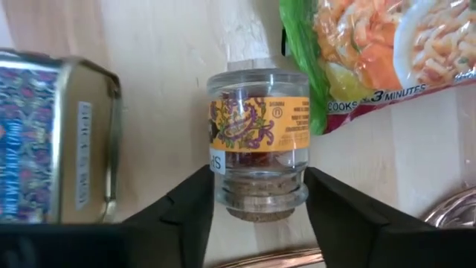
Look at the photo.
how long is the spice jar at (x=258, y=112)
Physically, the spice jar at (x=258, y=112) is about 2.1 in in length.
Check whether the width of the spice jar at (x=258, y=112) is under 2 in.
yep
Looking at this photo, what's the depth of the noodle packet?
The noodle packet appears at a camera distance of 3.8 in.
